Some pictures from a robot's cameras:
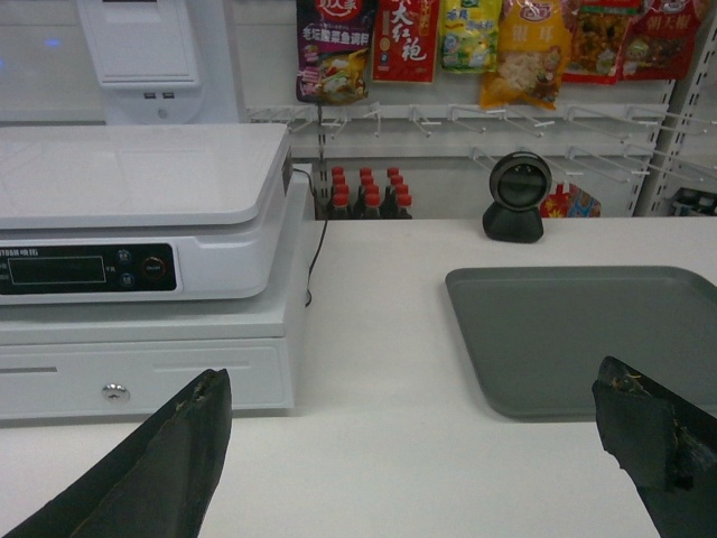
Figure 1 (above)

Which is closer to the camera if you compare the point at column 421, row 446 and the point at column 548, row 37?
the point at column 421, row 446
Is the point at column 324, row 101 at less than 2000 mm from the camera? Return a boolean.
true
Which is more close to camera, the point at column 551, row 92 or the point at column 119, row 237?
the point at column 119, row 237
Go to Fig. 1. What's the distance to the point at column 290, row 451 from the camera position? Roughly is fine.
~374 mm
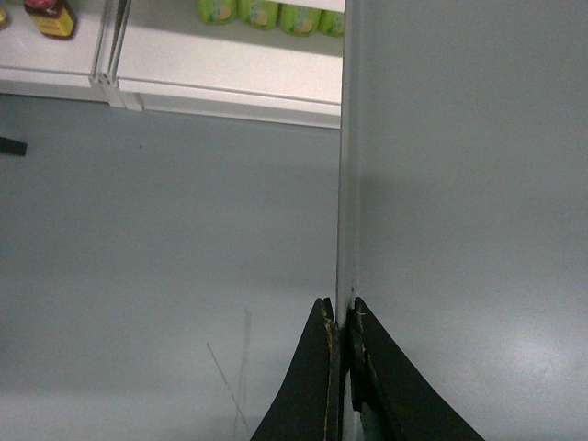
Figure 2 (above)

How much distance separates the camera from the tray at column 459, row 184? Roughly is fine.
~120 mm
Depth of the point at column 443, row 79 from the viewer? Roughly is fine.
~126 mm
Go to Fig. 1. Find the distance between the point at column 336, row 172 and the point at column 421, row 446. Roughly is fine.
~868 mm
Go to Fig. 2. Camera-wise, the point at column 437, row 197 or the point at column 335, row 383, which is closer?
the point at column 335, row 383
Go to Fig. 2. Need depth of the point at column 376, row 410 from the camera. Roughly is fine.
~74 mm
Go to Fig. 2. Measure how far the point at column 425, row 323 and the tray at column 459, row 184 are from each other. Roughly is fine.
~46 mm
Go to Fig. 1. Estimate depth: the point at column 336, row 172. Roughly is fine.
~1135 mm
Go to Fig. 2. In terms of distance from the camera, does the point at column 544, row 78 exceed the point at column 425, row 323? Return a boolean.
true
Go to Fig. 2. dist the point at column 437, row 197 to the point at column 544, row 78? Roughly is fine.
~63 mm
